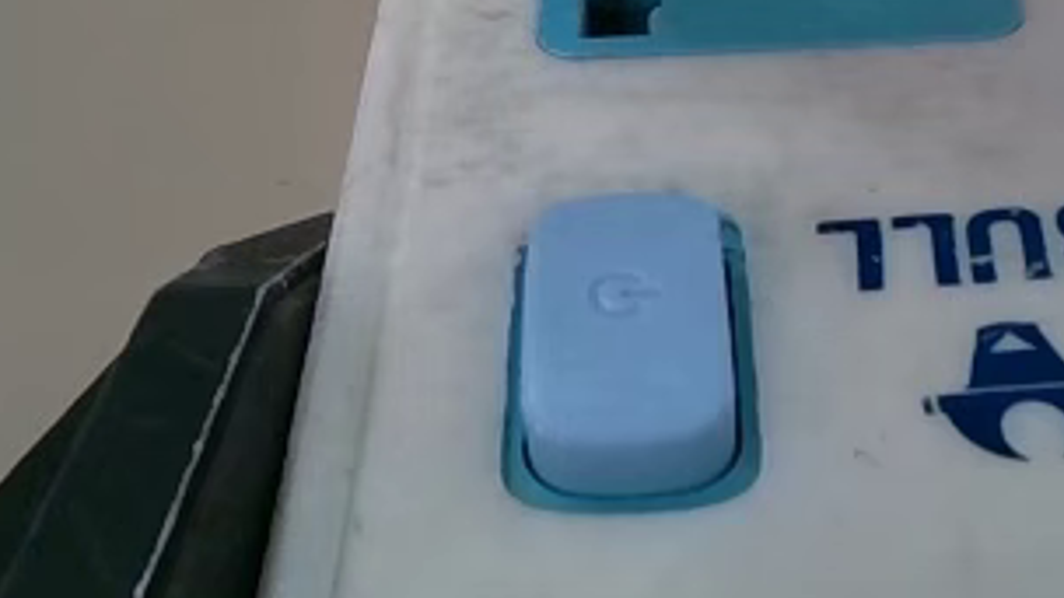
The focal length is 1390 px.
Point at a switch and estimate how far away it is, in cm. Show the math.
Position in the image: (621, 344)
Opposite edges: (509, 349), (736, 349)
Apparent span = 736 − 509 = 227 px
True span ≈ 1.1 cm
Depth = focal length × true span ÷ apparent span = 1390 × 1.1 ÷ 227 = 6.7 cm
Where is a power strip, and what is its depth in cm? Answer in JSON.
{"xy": [778, 236], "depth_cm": 7.7}
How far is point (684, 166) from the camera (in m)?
0.08
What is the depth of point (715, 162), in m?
0.08
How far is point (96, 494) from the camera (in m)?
0.06
